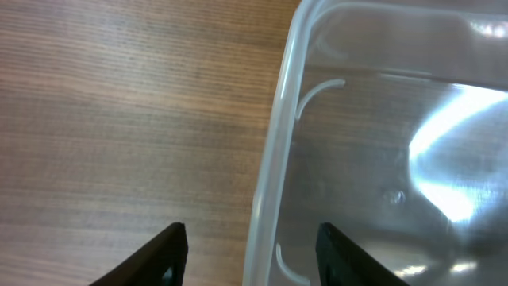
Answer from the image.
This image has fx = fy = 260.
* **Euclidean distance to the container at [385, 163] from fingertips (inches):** 4.7
